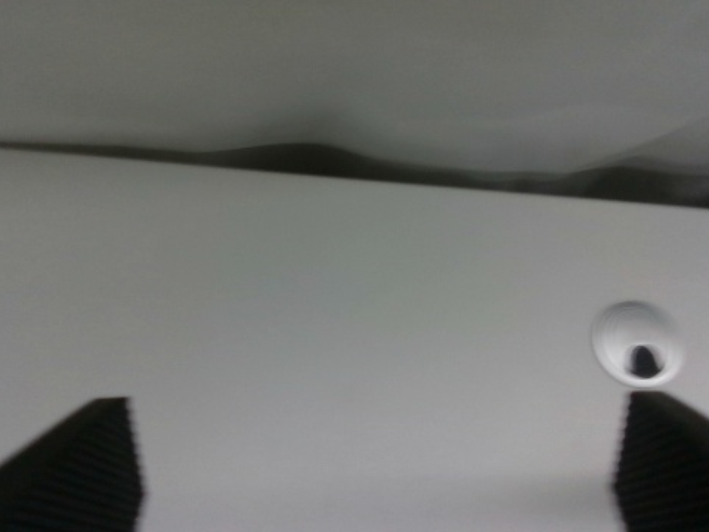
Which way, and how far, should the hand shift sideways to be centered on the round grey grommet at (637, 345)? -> Roughly 17.2 cm right.
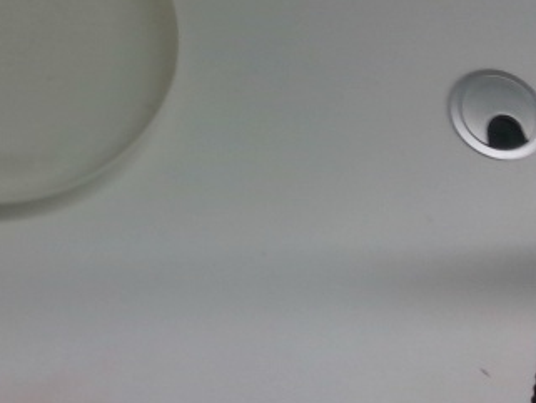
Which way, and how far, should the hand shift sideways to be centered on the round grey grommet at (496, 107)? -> Roughly 16.1 cm right.
